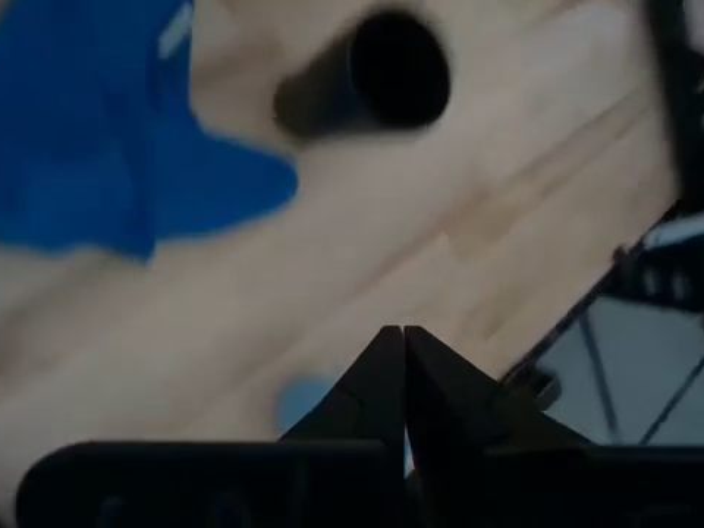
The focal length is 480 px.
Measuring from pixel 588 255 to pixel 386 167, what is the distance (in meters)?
0.348

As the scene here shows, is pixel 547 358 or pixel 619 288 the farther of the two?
pixel 619 288

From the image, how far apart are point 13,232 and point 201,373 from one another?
164 mm

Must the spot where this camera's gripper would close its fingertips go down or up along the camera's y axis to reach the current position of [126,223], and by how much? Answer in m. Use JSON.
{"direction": "up", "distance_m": 0.047}

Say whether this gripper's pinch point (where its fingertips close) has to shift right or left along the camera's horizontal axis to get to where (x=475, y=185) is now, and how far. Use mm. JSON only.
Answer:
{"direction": "right", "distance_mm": 120}

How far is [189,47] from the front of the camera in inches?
13.28

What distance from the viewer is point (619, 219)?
652mm

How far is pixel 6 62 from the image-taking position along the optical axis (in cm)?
28.1

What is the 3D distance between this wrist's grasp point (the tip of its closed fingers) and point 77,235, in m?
0.264

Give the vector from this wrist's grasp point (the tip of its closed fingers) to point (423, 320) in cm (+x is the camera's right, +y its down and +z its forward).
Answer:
(6.1, 3.8, 37.9)

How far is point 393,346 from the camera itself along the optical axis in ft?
0.297

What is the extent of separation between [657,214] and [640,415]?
88.37 inches

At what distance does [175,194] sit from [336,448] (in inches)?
13.03

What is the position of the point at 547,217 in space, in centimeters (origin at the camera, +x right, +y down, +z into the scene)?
(23.7, -5.6, 57.0)

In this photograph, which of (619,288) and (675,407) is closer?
(619,288)

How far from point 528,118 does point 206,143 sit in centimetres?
36.5

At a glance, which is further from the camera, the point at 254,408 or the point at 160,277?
the point at 254,408

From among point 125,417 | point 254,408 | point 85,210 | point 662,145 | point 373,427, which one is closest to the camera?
point 373,427

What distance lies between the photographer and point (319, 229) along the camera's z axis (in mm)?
412

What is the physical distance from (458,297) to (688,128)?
0.481 metres

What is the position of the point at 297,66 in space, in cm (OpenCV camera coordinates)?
(-4.4, -15.9, 38.3)

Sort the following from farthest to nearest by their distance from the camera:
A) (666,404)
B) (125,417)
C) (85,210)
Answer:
(666,404)
(125,417)
(85,210)

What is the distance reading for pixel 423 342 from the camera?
0.307 feet

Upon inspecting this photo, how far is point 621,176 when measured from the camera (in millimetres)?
642

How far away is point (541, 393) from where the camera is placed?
520 millimetres

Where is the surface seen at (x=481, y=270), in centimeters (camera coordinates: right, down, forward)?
(14.3, 0.7, 52.3)

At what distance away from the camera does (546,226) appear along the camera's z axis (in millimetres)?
571
